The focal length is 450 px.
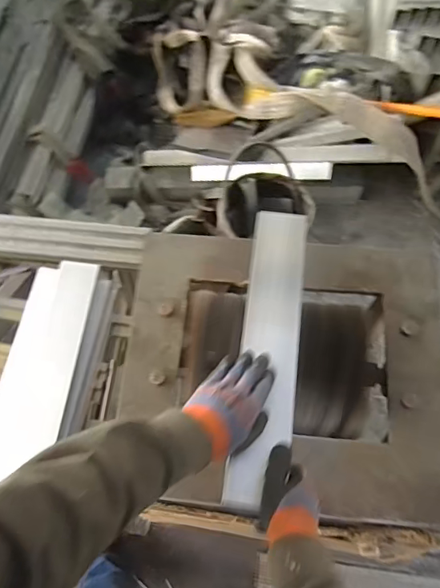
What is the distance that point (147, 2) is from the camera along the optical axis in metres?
2.31

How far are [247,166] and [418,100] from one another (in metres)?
0.59

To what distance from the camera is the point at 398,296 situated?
853 mm

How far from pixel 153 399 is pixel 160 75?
160.4 centimetres

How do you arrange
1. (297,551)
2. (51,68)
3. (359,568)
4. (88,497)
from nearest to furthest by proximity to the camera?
(88,497) < (297,551) < (359,568) < (51,68)

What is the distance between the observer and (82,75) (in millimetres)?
1996

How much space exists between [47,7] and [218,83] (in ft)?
3.10

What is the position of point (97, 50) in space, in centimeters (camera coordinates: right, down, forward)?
(-50.2, -93.8, 200.9)

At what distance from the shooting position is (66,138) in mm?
1849

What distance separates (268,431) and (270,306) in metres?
0.21

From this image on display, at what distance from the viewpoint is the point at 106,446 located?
418 millimetres

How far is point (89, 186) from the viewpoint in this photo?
1854mm

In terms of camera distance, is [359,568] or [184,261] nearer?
[184,261]

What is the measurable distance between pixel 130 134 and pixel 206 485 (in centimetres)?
166.1

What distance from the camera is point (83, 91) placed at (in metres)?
1.99

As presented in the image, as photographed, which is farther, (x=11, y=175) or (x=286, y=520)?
(x=11, y=175)

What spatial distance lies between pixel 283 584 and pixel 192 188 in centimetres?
158.3

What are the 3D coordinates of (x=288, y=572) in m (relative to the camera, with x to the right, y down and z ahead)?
(0.073, 0.293, 0.437)

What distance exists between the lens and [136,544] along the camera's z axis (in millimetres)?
1305

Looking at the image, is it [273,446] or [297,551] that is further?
[273,446]

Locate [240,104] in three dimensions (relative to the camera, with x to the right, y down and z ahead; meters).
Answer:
(0.063, -0.642, 1.790)

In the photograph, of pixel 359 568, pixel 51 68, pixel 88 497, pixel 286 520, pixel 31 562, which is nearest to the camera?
pixel 31 562

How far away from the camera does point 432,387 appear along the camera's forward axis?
0.75 metres
